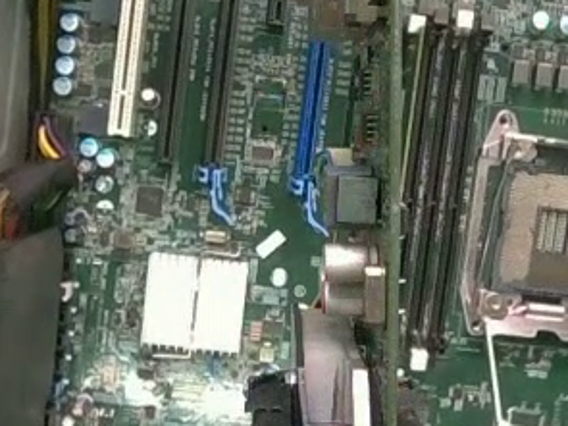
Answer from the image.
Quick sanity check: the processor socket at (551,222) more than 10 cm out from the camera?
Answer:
yes
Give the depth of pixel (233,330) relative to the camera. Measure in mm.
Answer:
339 mm
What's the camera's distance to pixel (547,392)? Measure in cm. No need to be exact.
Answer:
35 cm
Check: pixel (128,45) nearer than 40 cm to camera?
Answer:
yes
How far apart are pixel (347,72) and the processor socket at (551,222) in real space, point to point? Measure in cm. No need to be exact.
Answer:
12 cm
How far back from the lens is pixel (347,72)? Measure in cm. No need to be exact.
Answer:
33 cm
